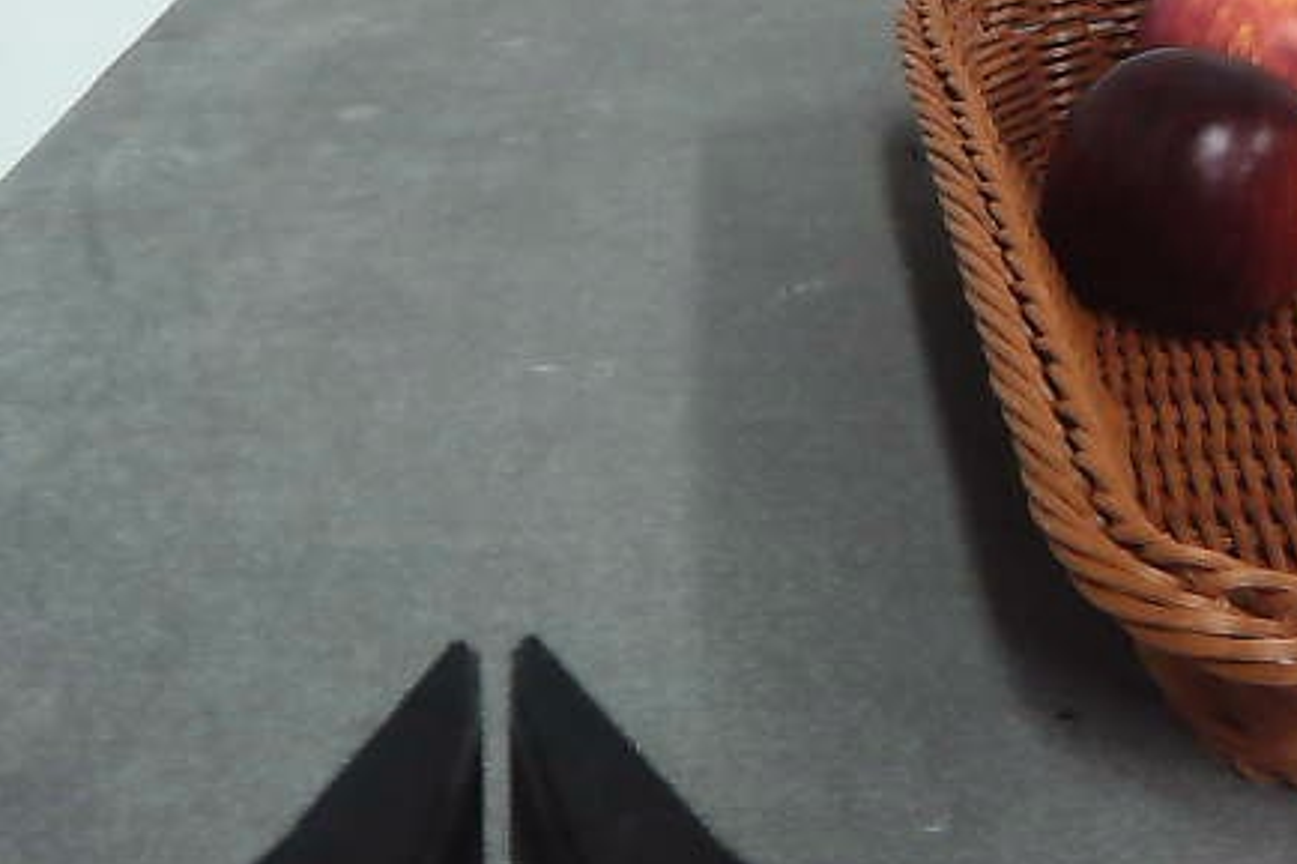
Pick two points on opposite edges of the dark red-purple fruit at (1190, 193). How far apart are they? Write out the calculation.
True span ≈ 6.4 cm
Opposite edges: (1158, 323), (1225, 56)
Apparent span = √((1225 − 1158)² + (323 − 56)²) = 275 px
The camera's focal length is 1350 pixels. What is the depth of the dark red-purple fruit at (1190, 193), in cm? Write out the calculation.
Depth = focal length × true span / apparent span = 1350 × 6.4 / 275 = 31.4 cm
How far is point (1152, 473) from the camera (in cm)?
29.4
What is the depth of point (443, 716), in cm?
10.5
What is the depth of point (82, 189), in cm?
51.4
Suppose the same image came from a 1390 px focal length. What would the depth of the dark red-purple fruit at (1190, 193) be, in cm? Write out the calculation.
Depth = focal length × true span / apparent span = 1390 × 6.4 / 275 = 32.3 cm
